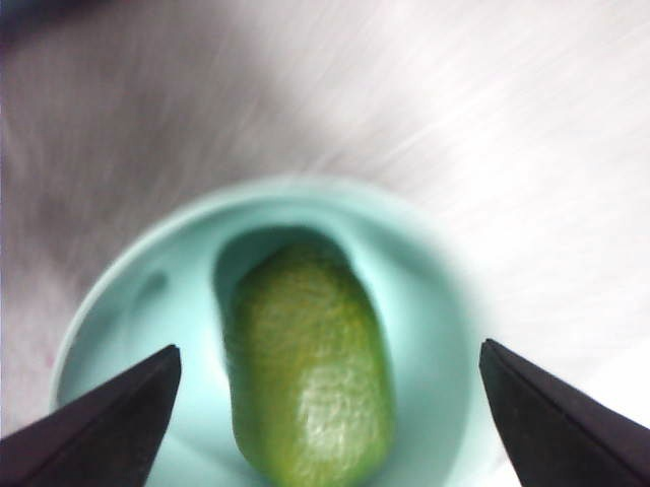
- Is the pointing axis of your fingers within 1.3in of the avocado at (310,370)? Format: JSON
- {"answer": true}
